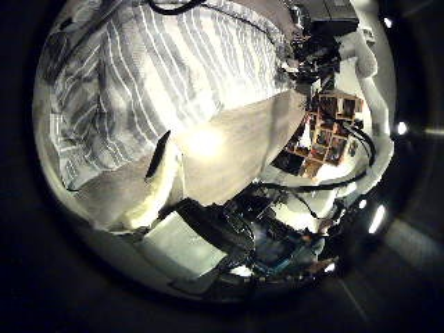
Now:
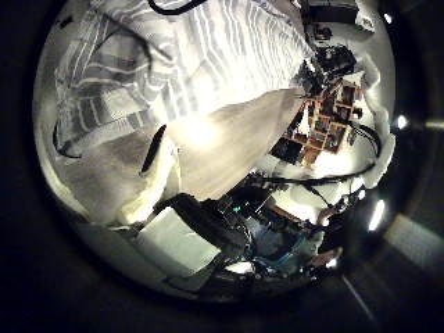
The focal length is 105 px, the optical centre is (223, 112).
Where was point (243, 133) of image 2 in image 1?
[244, 143]
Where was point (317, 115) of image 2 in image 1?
[318, 129]
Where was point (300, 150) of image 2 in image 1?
[301, 163]
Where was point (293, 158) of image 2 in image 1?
[295, 170]
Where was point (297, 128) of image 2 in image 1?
[299, 142]
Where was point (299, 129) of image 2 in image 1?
[300, 143]
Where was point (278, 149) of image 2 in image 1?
[280, 161]
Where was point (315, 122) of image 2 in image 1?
[317, 136]
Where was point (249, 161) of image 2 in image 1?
[250, 169]
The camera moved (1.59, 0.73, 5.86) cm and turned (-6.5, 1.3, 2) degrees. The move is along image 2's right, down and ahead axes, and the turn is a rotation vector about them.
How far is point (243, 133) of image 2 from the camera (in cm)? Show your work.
In image 1: (244, 143)
Lens distortion: small
With the camera's turn undone = (244, 143) rotated by (6.5, -1.3, -2) degrees = (242, 130)
Disparity in y = 130 − 133 = -3 px, too small to triangulate
Depth by eye ≈ 24.9 cm
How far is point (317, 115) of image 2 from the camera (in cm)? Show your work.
In image 1: (318, 129)
Lens distortion: too large to triangulate
Depth by eye ≈ 168.4 cm
